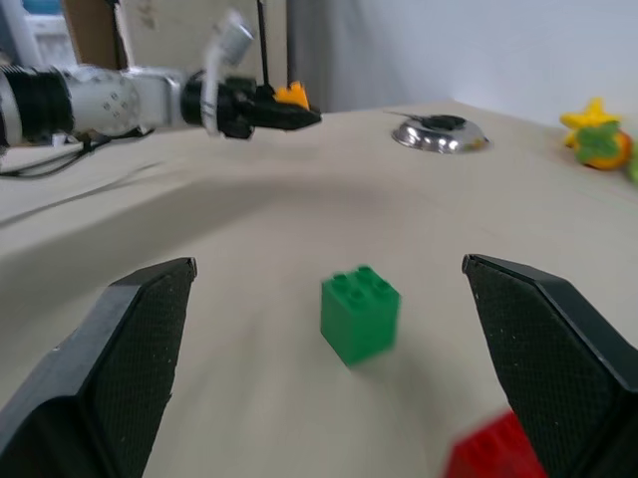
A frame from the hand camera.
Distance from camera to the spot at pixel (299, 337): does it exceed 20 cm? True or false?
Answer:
True.
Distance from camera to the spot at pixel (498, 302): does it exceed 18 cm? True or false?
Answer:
False.
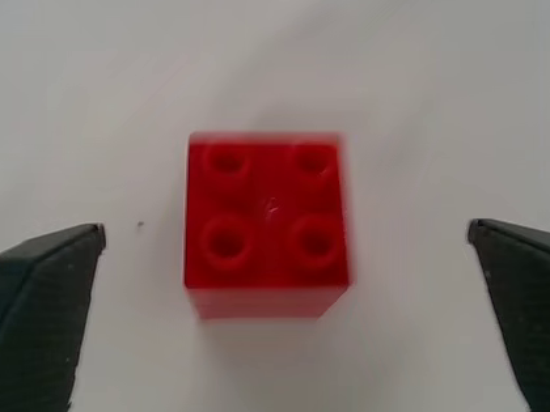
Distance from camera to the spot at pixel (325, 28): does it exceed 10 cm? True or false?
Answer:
True.
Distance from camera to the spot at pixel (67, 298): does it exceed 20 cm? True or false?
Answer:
False.
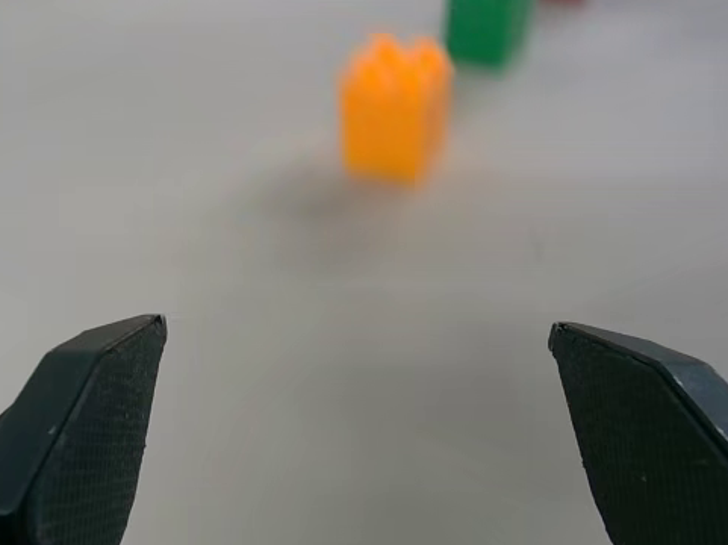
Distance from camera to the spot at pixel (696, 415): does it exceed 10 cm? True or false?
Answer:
False.
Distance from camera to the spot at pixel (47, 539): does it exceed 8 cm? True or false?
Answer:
False.
